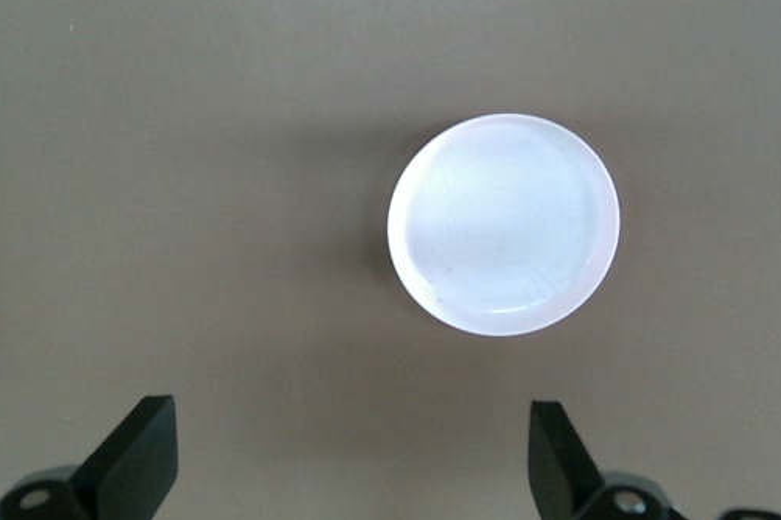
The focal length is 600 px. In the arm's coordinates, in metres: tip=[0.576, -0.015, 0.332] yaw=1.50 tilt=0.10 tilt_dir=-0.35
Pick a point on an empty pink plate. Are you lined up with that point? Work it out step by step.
Empty pink plate: pixel (503, 224)
Spot straight below the gripper: (391, 181)
Error right in the picture ~ 0.092 m
Error up in the picture ~ -0.038 m
Picture right, in the arm's axes = (cos(yaw), sin(yaw)) = (cos(1.50), sin(1.50)) = (0.071, 0.997)
Picture up, in the arm's axes = (-sin(yaw), cos(yaw)) = (-0.997, 0.071)
Move = error right * picture right + error up * picture up = 0.092 * (0.071, 0.997) + (-0.038) * (-0.997, 0.071) = (0.044, 0.089) m
Target = tip + move = (0.576, -0.015) + (0.044, 0.089) = (0.620, 0.074) m
Length of the move = sqrt(0.044**2 + 0.089**2) = 0.099 m
Lined up (within 0.02 m)? 0.099 >= 0.02, so no
